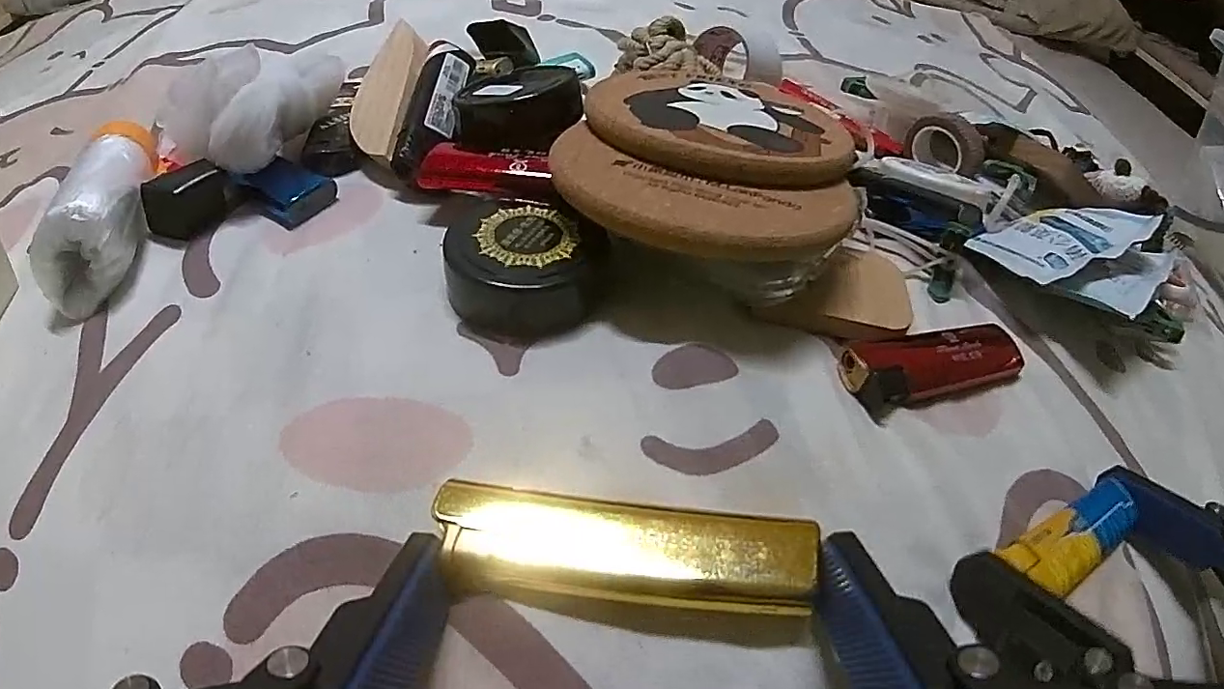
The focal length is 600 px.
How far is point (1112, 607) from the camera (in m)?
0.123
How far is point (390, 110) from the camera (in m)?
0.203
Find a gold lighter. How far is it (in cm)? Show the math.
Location: (506, 542)
Edges: (620, 600), (628, 504)
Size in pixels = √((628 − 620)² + (600 − 504)²) = 96 px
Actual size ≈ 1.9 cm
Depth = focal length × actual size ÷ size in pixels = 600 × 1.9 ÷ 96 = 11.9 cm
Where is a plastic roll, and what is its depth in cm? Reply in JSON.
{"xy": [947, 141], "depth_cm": 26.2}
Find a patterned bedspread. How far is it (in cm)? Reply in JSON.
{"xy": [162, 485], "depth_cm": 11.5}
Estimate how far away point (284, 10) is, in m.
0.347
